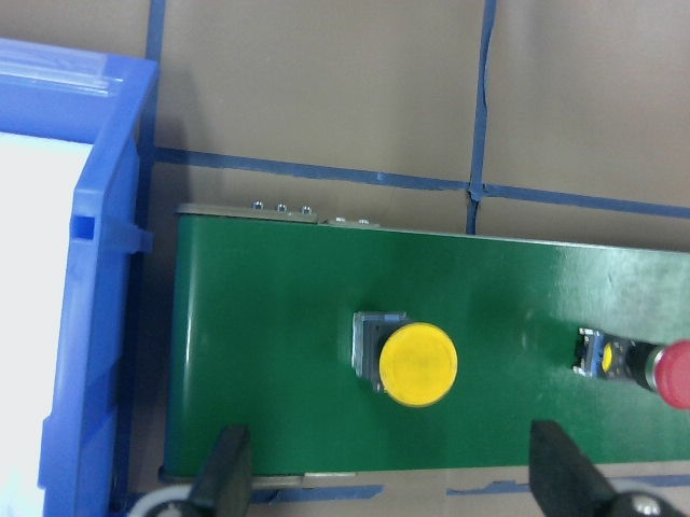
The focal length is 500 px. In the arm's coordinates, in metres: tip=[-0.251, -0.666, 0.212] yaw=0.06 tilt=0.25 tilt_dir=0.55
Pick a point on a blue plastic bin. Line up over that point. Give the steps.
Blue plastic bin: at (66, 94)
Spot straight below the gripper: (319, 360)
Gap right in the picture ~ -0.139 m
Gap up in the picture ~ 0.153 m
Picture right, in the arm's axes = (cos(yaw), sin(yaw)) = (cos(0.06), sin(0.06)) = (0.998, 0.060)
Picture up, in the arm's axes = (-sin(yaw), cos(yaw)) = (-0.060, 0.998)
Move = gap right * picture right + gap up * picture up = -0.139 * (0.998, 0.060) + 0.153 * (-0.060, 0.998) = (-0.148, 0.144) m
Target = tip + move = (-0.251, -0.666) + (-0.148, 0.144) = (-0.399, -0.522) m
Distance to move = sqrt((-0.148)**2 + 0.144**2) = 0.206 m
Already lined up (within 0.02 m)? 0.206 >= 0.02, so no
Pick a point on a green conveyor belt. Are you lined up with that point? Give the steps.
Green conveyor belt: at (270, 291)
Spot straight below the gripper: (319, 360)
Gap right in the picture ~ -0.029 m
Gap up in the picture ~ 0.042 m
Picture right, in the arm's axes = (cos(yaw), sin(yaw)) = (cos(0.06), sin(0.06)) = (0.998, 0.060)
Picture up, in the arm's axes = (-sin(yaw), cos(yaw)) = (-0.060, 0.998)
Move = gap right * picture right + gap up * picture up = -0.029 * (0.998, 0.060) + 0.042 * (-0.060, 0.998) = (-0.031, 0.040) m
Target = tip + move = (-0.251, -0.666) + (-0.031, 0.040) = (-0.282, -0.626) m
Distance to move = sqrt((-0.031)**2 + 0.040**2) = 0.051 m
Lined up (within 0.02 m)? 0.051 >= 0.02, so no
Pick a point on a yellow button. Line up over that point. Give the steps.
Yellow button: at (417, 363)
Spot straight below the gripper: (319, 360)
Gap right in the picture ~ 0.041 m
Gap up in the picture ~ 0.007 m
Picture right, in the arm's axes = (cos(yaw), sin(yaw)) = (cos(0.06), sin(0.06)) = (0.998, 0.060)
Picture up, in the arm's axes = (-sin(yaw), cos(yaw)) = (-0.060, 0.998)
Move = gap right * picture right + gap up * picture up = 0.041 * (0.998, 0.060) + 0.007 * (-0.060, 0.998) = (0.040, 0.009) m
Target = tip + move = (-0.251, -0.666) + (0.040, 0.009) = (-0.211, -0.657) m
Distance to move = sqrt(0.040**2 + 0.009**2) = 0.041 m
Already lined up (within 0.02 m)? 0.041 >= 0.02, so no
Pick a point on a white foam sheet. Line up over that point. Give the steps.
White foam sheet: at (41, 169)
Spot straight below the gripper: (319, 360)
Gap right in the picture ~ -0.164 m
Gap up in the picture ~ 0.117 m
Picture right, in the arm's axes = (cos(yaw), sin(yaw)) = (cos(0.06), sin(0.06)) = (0.998, 0.060)
Picture up, in the arm's axes = (-sin(yaw), cos(yaw)) = (-0.060, 0.998)
Move = gap right * picture right + gap up * picture up = -0.164 * (0.998, 0.060) + 0.117 * (-0.060, 0.998) = (-0.171, 0.107) m
Target = tip + move = (-0.251, -0.666) + (-0.171, 0.107) = (-0.422, -0.559) m
Distance to move = sqrt((-0.171)**2 + 0.107**2) = 0.202 m
Already lined up (within 0.02 m)? 0.202 >= 0.02, so no
